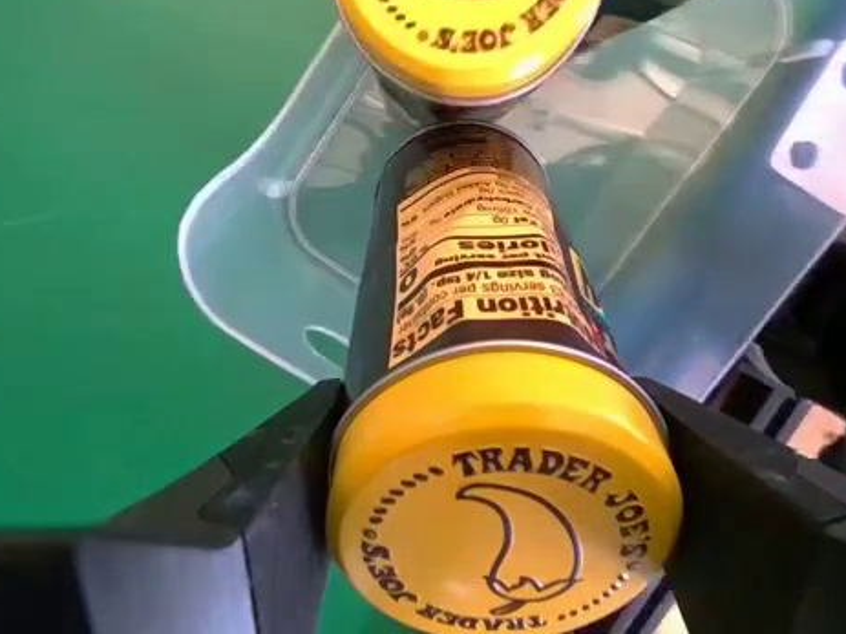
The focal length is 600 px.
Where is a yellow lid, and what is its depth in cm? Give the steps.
Pixel: (465, 33)
Edges: (357, 39), (578, 39)
Size in the image = 578 − 357 = 221 px
Physical size ≈ 3.8 cm
Depth = focal length × physical size ÷ size in the image = 600 × 3.8 ÷ 221 = 10.3 cm
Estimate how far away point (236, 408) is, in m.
0.236
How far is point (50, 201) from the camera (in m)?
0.212
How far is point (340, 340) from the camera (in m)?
0.231
